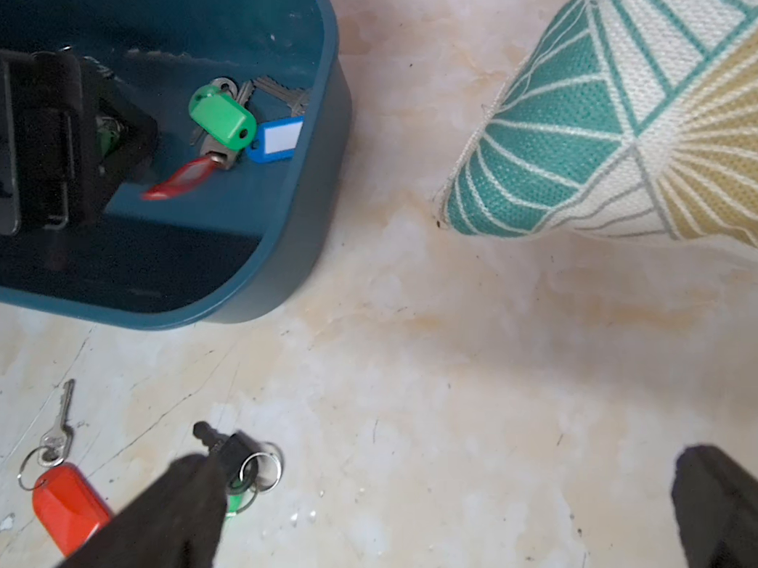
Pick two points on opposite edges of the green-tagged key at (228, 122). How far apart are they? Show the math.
Actual size ≈ 4.4 cm
Edge pixels: (193, 94), (251, 140)
Size in the image = √((251 - 193)² + (140 - 94)²) = 74 px
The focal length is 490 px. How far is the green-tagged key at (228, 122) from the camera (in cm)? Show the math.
Distance from the camera = focal length × actual size / size in the image = 490 × 4.4 / 74 = 29.1 cm
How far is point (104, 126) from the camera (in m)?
0.242
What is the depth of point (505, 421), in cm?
21.6
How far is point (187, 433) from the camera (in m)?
0.229
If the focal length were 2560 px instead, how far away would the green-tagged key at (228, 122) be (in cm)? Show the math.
Distance from the camera = focal length × actual size / size in the image = 2560 × 4.4 / 74 = 152.2 cm
